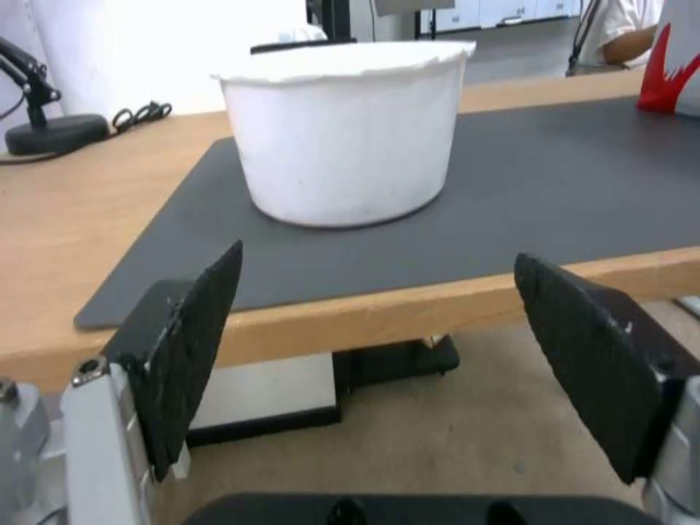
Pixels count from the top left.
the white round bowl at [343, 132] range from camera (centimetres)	25
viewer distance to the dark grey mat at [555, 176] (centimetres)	35
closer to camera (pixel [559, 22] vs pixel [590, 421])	pixel [590, 421]
